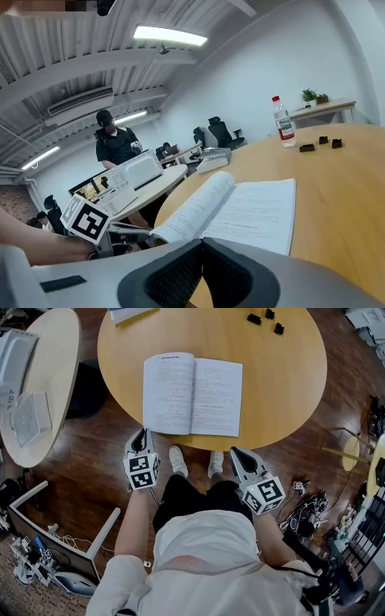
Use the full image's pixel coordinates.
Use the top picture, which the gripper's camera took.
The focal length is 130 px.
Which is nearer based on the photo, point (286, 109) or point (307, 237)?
point (307, 237)

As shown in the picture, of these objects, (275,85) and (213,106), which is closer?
(275,85)

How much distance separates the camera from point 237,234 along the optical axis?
209mm

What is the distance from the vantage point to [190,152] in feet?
14.215

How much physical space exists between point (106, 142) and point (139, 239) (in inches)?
55.74

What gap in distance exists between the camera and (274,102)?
510 millimetres

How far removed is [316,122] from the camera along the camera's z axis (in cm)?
183.8

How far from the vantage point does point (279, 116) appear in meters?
0.493

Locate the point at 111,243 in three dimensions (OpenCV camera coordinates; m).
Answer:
(-0.166, 0.172, 0.207)

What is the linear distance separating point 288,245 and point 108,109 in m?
4.324

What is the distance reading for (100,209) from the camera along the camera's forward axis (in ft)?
0.690

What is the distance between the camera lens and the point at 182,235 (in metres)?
0.240

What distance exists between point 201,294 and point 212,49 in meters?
3.666

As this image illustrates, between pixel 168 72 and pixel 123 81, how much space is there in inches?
50.26

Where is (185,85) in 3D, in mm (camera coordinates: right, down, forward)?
(-221, -1992, 3744)

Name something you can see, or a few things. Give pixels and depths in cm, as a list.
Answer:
- book [233, 209]: 28.5 cm

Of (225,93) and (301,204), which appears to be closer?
(301,204)

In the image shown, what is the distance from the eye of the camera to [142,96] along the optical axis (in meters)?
3.893
